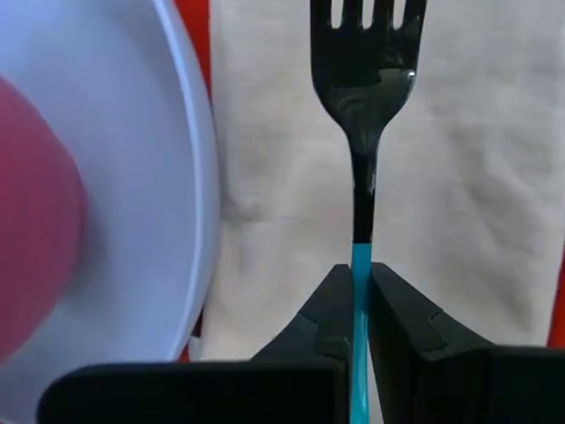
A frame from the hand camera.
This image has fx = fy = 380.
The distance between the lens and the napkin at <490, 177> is 102 mm.
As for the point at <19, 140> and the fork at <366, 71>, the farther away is the point at <19, 140>.
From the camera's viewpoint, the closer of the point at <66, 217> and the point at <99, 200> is the point at <66, 217>.
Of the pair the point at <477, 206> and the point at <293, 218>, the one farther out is the point at <293, 218>.
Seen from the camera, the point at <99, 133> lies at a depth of 180 mm.
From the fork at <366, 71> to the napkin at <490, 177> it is 46 mm.
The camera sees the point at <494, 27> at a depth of 96 mm.
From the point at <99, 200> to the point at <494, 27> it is 172 mm.
